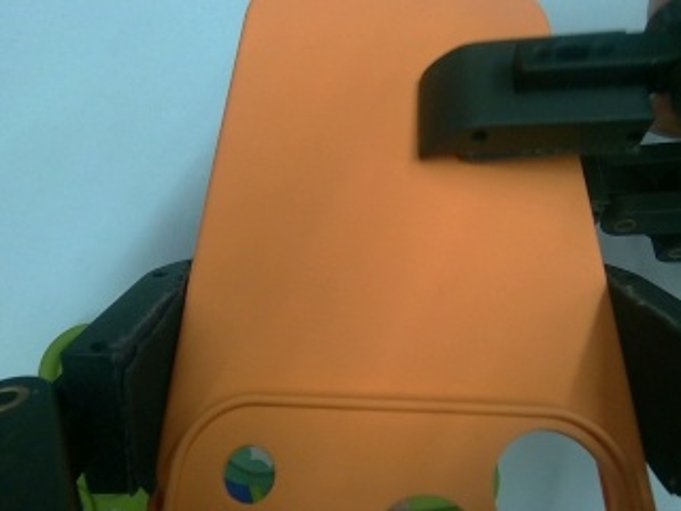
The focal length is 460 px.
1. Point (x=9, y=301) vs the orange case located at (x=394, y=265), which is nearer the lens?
The orange case located at (x=394, y=265)
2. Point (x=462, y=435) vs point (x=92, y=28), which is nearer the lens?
Point (x=462, y=435)
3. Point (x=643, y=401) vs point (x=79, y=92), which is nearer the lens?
Point (x=643, y=401)
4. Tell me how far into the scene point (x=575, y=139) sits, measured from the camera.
~7.5 centimeters
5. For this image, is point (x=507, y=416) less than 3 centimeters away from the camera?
No
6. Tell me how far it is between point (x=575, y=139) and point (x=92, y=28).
~24.0 centimeters
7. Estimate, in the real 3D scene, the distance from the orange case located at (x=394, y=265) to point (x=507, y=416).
~2.7 centimeters
